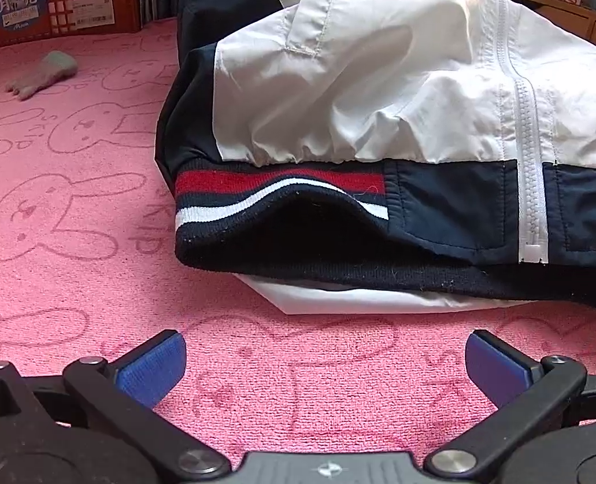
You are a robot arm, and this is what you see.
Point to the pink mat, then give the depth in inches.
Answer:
(41,296), 7 in
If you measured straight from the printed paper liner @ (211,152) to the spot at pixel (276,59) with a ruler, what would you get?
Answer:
I can't tell, because I don't see any printed paper liner.
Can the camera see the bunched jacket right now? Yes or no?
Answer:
yes
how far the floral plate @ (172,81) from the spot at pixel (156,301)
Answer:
I can't tell, because I don't see any floral plate.
